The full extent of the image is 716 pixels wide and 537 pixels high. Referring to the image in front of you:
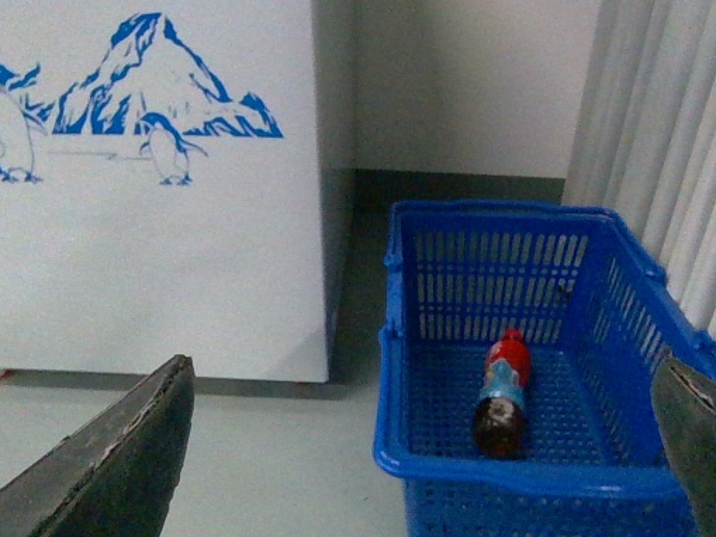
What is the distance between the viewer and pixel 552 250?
32.25 inches

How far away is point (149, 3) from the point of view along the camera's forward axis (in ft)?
1.738

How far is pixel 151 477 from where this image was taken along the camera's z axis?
0.281 ft

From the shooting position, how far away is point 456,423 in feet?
2.516

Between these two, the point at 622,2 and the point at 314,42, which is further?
the point at 622,2

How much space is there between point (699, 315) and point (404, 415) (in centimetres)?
33.2

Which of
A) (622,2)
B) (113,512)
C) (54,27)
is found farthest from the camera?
(622,2)

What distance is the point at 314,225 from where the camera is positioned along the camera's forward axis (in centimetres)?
65.6

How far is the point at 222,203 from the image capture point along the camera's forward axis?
640 mm

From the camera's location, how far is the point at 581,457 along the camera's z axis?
0.710m

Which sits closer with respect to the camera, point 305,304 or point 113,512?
point 113,512

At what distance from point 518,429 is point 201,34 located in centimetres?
58.9

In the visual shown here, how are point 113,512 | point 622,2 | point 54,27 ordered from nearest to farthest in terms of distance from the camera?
point 113,512, point 54,27, point 622,2

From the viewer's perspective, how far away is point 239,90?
57.1 cm

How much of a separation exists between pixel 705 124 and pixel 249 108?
489mm

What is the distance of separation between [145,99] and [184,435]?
555 millimetres

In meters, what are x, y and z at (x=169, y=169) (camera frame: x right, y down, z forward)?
(-0.207, -0.110, 0.619)

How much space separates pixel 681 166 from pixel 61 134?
70.4 cm

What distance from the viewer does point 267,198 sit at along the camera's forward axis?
2.089 ft

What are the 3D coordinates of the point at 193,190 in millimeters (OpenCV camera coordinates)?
(-185, -88, 632)

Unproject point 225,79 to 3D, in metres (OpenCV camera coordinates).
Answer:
(-0.134, -0.192, 0.565)

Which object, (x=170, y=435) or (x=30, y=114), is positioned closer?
(x=170, y=435)

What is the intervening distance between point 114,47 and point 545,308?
68.1cm
